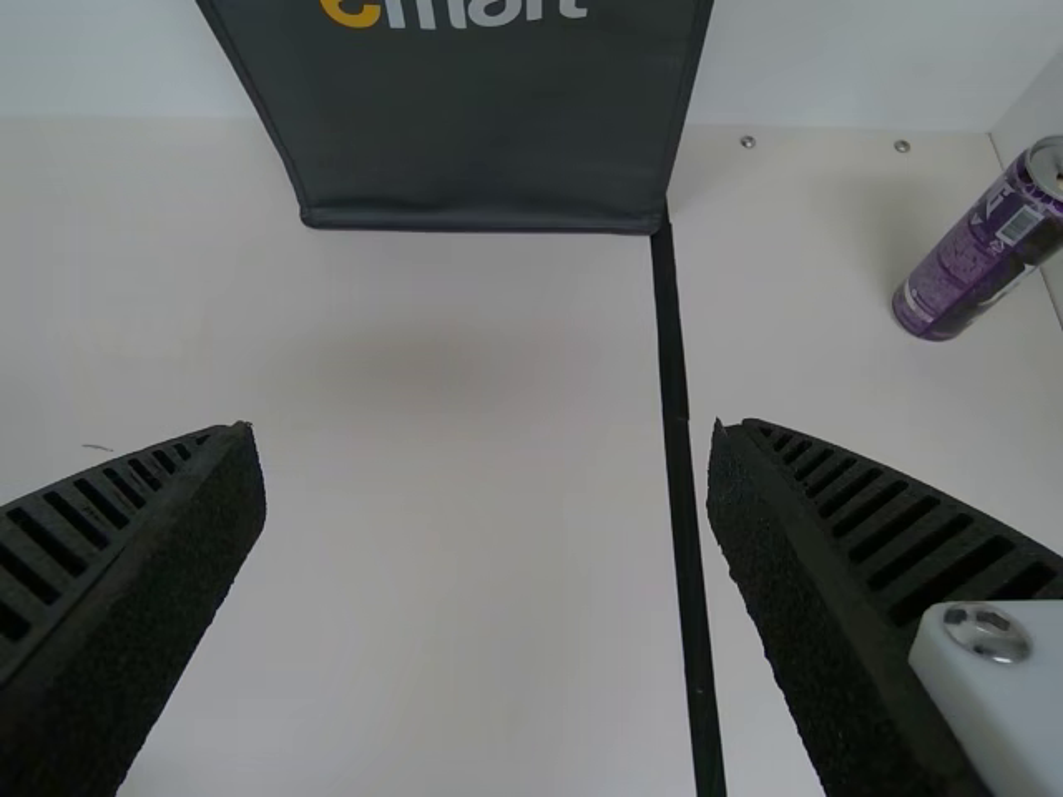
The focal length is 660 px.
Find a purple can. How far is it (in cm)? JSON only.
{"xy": [1009, 233], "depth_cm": 39.7}
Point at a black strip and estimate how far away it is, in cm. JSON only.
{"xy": [666, 289], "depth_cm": 52.1}
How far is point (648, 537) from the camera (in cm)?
43.7
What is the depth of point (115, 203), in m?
0.55
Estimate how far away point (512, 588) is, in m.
0.42
